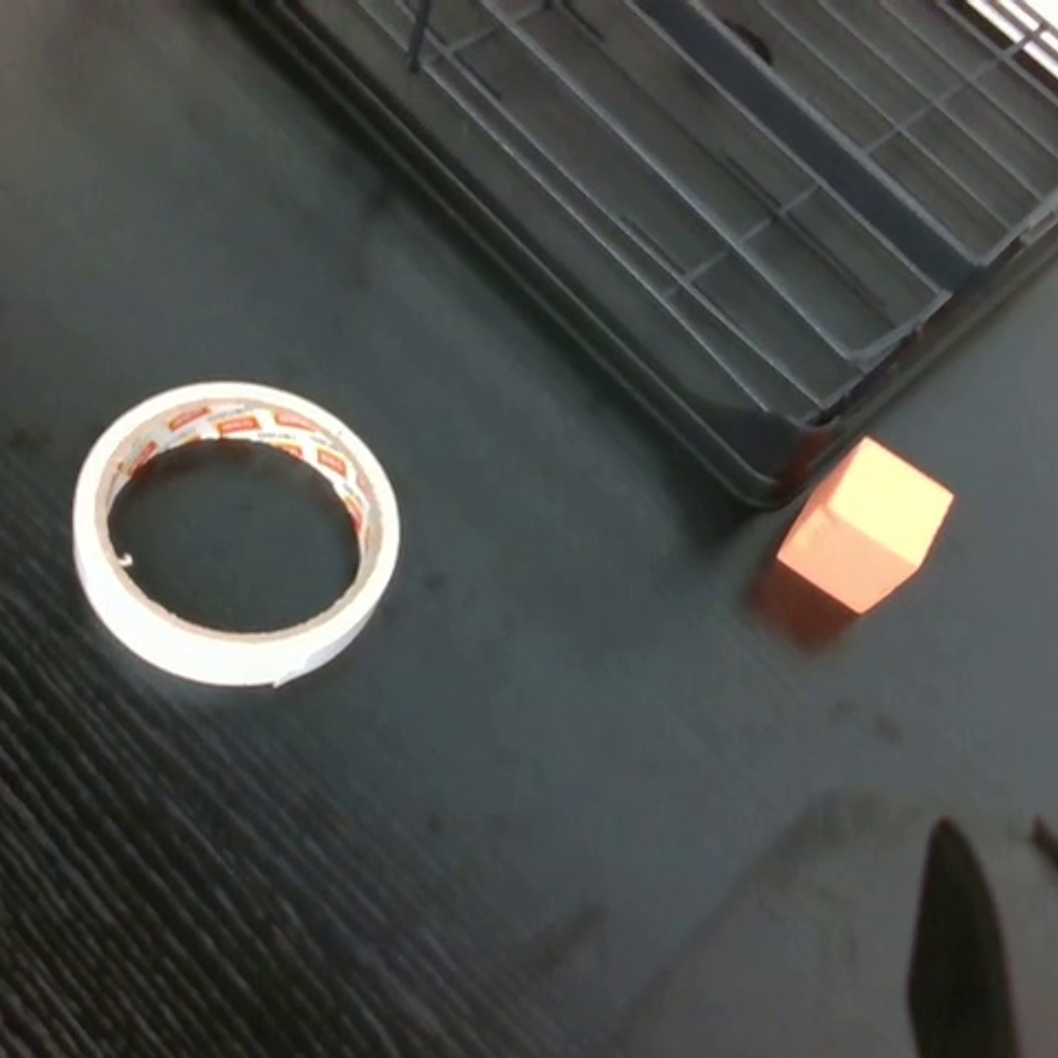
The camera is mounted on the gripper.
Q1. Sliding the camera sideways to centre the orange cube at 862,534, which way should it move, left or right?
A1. Right

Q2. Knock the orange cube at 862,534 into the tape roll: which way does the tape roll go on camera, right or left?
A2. Left

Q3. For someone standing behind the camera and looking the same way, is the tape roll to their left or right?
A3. Left

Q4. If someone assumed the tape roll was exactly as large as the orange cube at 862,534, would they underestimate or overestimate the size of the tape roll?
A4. Underestimate

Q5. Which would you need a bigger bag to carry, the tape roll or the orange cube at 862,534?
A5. The tape roll

